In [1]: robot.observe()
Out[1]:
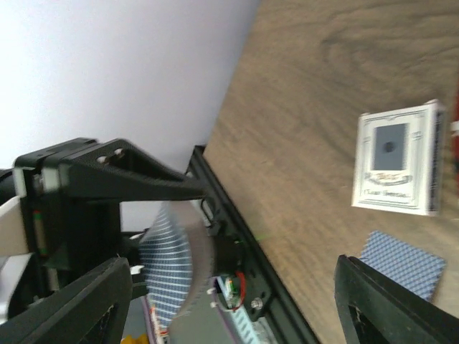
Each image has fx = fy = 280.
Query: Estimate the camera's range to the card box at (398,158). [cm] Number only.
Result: 23.6
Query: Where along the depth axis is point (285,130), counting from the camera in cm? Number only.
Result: 39.7
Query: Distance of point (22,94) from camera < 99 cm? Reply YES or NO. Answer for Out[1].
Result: YES
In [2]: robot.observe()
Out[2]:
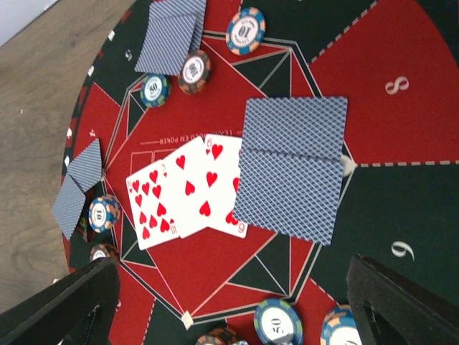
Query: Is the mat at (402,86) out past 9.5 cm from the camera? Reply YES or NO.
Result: YES
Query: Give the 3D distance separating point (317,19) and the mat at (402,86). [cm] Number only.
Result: 8.8
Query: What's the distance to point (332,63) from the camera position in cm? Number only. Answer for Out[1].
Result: 33.5
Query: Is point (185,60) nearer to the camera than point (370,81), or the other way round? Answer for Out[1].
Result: point (370,81)
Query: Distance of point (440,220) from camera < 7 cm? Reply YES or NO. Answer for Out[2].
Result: NO
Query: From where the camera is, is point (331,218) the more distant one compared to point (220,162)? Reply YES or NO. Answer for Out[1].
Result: NO
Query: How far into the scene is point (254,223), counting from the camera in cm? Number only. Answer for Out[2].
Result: 23.8
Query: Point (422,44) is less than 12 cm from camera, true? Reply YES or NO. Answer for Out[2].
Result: NO
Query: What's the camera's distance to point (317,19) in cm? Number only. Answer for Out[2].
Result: 22.5
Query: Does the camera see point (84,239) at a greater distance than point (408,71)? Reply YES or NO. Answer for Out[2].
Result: YES
